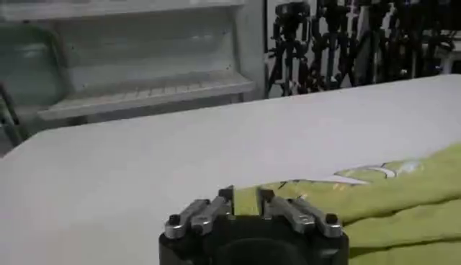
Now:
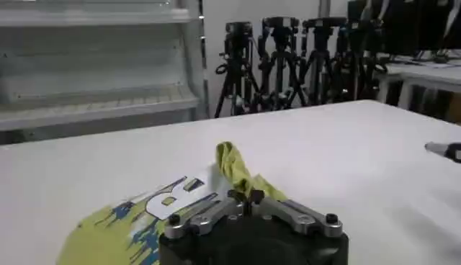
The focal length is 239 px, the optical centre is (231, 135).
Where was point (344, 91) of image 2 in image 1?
[403, 71]
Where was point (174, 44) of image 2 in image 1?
[224, 29]
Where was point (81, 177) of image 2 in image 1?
[192, 146]
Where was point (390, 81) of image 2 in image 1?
[454, 59]
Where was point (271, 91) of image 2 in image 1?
[322, 74]
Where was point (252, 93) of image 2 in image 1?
[304, 76]
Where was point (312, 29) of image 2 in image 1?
[366, 7]
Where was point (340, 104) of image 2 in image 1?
[419, 80]
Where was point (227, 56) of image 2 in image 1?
[279, 39]
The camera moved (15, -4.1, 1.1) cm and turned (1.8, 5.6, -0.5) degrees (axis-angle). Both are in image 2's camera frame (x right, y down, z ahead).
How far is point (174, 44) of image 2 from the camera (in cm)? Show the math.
Match in image 1: (224, 29)
Lens distortion: small
With the camera's turn undone = (224, 29) rotated by (-1.8, -5.6, 0.5) degrees = (202, 37)
Parallax in x = 202 − 174 = 28 px
Pixels from centre = 202 − 231 = -29 px
Depth = (focal length × move right − pixels from centre × move ahead) ÷ parallax = (239 × 15 − (-29) × 1.1) ÷ 28 = (3585 − (-31.9)) ÷ 28 = 3616.9 ÷ 28 = 129.2 cm
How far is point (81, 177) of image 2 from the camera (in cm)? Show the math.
Match in image 1: (192, 146)
Lens distortion: small
With the camera's turn undone = (192, 146) rotated by (-1.8, -5.6, 0.5) degrees = (167, 153)
Parallax in x = 167 − 81 = 86 px
Pixels from centre = 167 − 231 = -64 px
Depth = (focal length × move right − pixels from centre × move ahead) ÷ parallax = (239 × 15 − (-64) × 1.1) ÷ 86 = (3585 − (-70.4)) ÷ 86 = 3655.4 ÷ 86 = 42.5 cm
